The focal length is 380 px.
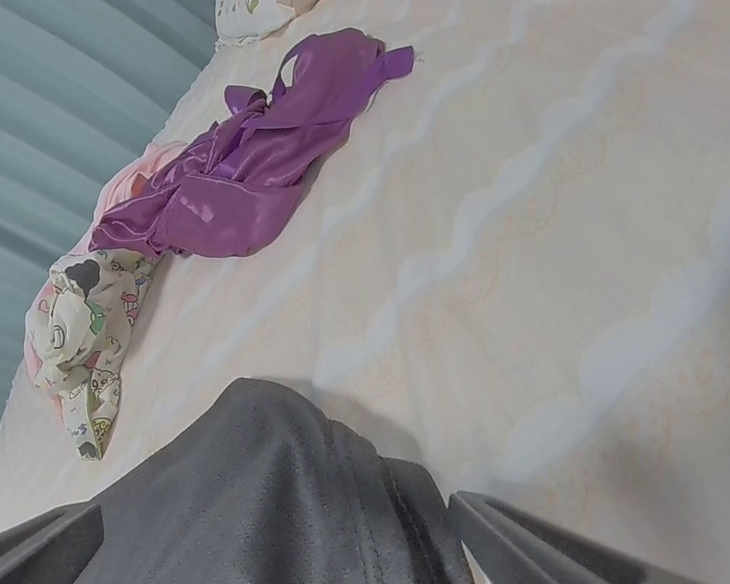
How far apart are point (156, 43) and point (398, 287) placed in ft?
4.985

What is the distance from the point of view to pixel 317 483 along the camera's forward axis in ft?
0.376

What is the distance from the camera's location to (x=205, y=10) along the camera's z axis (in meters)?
1.139

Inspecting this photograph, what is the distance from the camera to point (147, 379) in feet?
0.925

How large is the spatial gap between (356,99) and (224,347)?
188 millimetres

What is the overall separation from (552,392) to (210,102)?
29.11 inches

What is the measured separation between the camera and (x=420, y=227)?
17.2cm

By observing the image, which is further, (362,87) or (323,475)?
(362,87)

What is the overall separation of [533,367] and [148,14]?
1.595 m

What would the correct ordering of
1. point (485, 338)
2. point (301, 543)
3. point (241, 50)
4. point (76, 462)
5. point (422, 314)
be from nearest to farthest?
point (301, 543) < point (485, 338) < point (422, 314) < point (76, 462) < point (241, 50)

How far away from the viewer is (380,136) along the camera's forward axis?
0.734 feet

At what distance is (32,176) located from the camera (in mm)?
1125

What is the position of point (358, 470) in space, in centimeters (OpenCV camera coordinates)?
(0.0, 5.6, 11.3)

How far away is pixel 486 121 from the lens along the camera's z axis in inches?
6.89

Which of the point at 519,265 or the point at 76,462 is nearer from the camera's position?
the point at 519,265

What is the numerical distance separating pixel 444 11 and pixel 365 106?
0.100 m

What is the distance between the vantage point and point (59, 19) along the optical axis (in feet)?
2.914

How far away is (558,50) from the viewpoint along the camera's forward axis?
166 mm

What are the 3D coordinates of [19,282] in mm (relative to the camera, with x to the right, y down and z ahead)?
(-1597, -73, 1311)

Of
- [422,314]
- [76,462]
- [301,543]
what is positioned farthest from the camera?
[76,462]

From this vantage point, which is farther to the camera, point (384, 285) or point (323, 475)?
point (384, 285)

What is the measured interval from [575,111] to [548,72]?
0.110 ft

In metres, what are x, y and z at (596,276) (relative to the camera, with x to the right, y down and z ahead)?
(0.073, -0.006, 0.116)
